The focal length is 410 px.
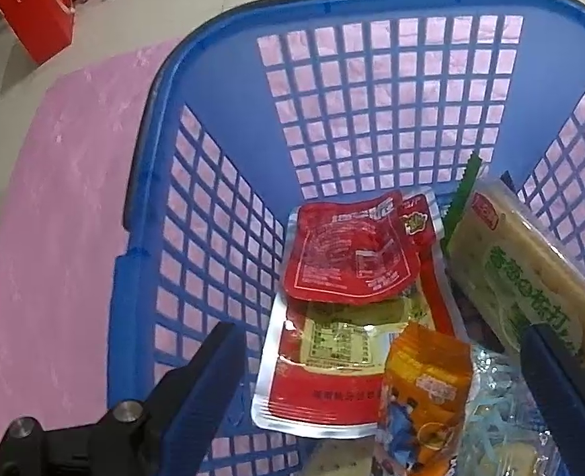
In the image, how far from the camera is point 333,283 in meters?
0.170

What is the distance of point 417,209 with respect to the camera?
21.0cm

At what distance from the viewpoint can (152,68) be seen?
12.86 inches

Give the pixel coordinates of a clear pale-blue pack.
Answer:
(503,470)

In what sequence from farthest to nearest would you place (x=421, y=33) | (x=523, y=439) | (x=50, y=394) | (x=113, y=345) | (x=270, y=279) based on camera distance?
(x=50, y=394) > (x=270, y=279) > (x=421, y=33) > (x=523, y=439) > (x=113, y=345)

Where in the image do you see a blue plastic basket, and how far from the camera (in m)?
(187, 86), 0.137 m

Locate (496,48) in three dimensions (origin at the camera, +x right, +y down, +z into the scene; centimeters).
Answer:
(8.2, -8.0, 14.3)

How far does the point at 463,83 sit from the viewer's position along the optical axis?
0.162 metres

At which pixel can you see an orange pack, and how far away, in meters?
(415, 443), 0.095 meters

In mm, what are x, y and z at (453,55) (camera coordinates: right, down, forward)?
(65, -77, 150)

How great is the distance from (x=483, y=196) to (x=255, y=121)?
0.339 ft

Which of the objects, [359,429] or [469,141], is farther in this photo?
[469,141]

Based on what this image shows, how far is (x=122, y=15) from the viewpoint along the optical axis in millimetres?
1172

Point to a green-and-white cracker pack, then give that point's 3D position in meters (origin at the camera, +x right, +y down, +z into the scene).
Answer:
[536, 281], at (0.092, 0.018, 0.137)

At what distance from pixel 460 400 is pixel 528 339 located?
0.025m

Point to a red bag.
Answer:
[35,2]

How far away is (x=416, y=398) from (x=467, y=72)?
0.135m

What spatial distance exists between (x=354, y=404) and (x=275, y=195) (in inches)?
4.42

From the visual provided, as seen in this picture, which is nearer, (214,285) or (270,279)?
(214,285)

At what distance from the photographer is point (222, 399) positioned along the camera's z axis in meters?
0.098

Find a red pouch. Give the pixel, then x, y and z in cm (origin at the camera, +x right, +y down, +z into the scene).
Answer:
(355, 254), at (2.9, 0.8, 18.9)

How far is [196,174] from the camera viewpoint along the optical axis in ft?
0.467

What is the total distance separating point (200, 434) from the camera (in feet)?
0.276
